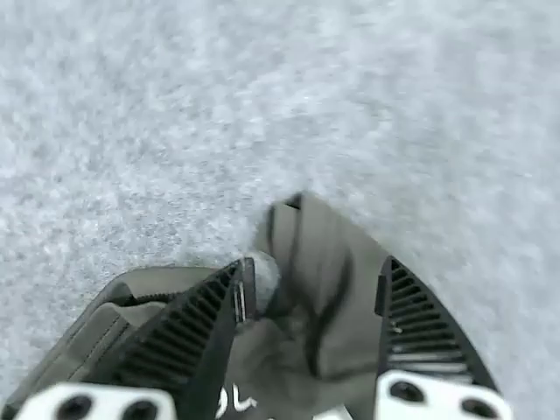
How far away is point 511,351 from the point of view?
0.239 meters

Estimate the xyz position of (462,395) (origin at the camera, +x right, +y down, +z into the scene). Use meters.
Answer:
(0.035, 0.034, 0.072)

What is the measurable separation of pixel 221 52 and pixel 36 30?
7.1cm

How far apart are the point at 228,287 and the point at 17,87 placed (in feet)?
0.395

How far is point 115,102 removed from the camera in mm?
166

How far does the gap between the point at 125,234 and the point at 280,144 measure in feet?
0.268

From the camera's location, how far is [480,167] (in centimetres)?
20.7

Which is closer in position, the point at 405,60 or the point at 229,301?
the point at 229,301

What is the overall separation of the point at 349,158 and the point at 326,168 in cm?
1.2

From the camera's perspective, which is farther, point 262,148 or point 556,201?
point 556,201

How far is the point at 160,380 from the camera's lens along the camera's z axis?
0.081 metres

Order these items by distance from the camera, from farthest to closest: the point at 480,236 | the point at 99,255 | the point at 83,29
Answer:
the point at 480,236
the point at 99,255
the point at 83,29

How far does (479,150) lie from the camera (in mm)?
204

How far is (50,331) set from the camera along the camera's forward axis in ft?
0.617

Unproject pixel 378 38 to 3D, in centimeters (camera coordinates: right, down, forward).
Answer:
(4.9, -7.5, 17.9)

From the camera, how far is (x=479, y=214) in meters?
0.215

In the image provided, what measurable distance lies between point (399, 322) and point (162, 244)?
121mm

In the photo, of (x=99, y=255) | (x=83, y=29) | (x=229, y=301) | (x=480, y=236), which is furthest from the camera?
(x=480, y=236)

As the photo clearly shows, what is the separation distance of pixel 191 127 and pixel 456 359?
134 mm

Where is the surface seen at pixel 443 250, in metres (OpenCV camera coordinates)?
(0.094, 0.025, 0.216)

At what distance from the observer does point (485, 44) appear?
189mm

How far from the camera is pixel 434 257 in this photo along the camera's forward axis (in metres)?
0.216
